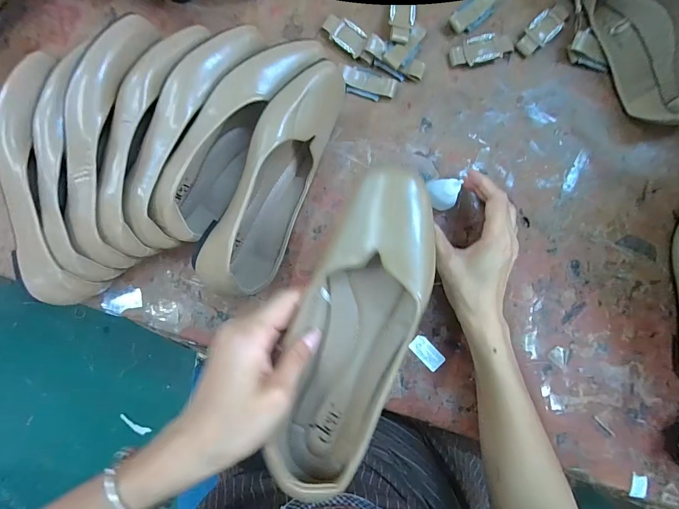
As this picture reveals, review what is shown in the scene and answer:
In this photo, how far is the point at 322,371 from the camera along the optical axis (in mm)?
262

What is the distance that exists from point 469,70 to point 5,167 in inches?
18.17

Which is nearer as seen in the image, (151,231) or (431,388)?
(151,231)

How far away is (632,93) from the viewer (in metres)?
0.36

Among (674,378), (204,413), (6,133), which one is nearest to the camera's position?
(204,413)

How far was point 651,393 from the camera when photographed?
359mm

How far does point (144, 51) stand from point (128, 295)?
0.792ft

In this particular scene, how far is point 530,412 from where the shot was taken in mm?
305

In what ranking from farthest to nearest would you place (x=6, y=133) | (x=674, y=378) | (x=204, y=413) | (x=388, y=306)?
(x=674, y=378), (x=6, y=133), (x=388, y=306), (x=204, y=413)

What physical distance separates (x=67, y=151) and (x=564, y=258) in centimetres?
49.8

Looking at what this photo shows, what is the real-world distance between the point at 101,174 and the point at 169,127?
0.232ft

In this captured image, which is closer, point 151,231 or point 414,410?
point 151,231

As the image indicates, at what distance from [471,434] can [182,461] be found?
0.938ft

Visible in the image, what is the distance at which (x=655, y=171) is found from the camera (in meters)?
0.37

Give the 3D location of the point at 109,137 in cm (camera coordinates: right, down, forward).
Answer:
(-20.0, -10.1, 28.8)

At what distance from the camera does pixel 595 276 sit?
0.36 m

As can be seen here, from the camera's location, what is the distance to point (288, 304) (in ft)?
0.78

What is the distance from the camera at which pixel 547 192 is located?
367mm

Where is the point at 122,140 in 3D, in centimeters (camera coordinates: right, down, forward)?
(-19.0, -10.0, 28.9)

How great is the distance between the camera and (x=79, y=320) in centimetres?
106.6

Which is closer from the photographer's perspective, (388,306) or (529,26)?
(388,306)

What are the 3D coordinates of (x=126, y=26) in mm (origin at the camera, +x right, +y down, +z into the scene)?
(-185, -197, 287)

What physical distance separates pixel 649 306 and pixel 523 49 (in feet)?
1.03
